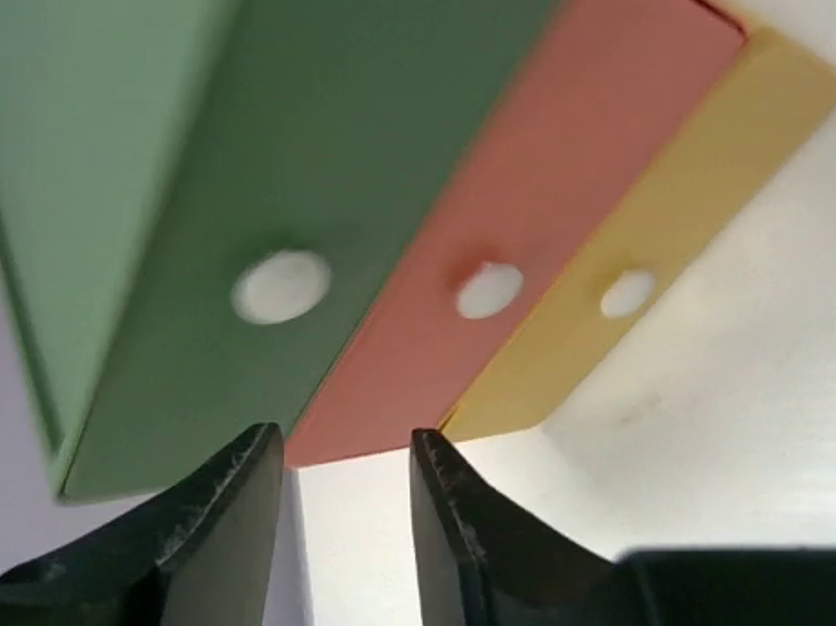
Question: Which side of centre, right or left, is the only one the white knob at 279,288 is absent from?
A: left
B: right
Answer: B

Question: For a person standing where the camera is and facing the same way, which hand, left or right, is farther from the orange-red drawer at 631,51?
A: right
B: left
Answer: B

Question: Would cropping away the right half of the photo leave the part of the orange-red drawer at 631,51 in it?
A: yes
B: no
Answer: B

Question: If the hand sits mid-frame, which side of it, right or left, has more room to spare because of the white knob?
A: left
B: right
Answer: B

